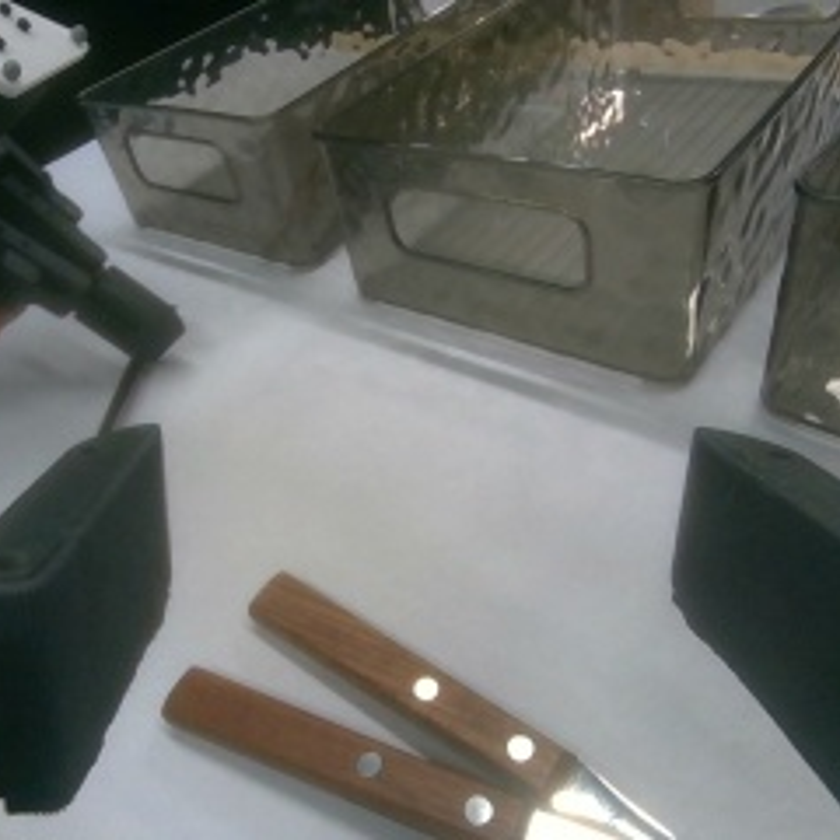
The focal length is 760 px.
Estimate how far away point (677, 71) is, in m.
0.44
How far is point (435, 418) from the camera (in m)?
0.27
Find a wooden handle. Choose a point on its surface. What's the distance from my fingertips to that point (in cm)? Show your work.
Where the fingertips would meet: at (412, 464), depth ~ 11.2 cm
Wooden handle: at (449, 806), depth ~ 16.4 cm
Ahead = object depth - fingertip depth = 16.4 - 11.2 = 5.2 cm
Right of the fingertips ~ 1.2 cm
Down from the fingertips ~ 7.7 cm
Distance = sqrt(ahead**2 + right**2 + down**2) = sqrt(5.2**2 + 1.2**2 + 7.7**2) = 9.4 cm
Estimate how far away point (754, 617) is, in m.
0.08
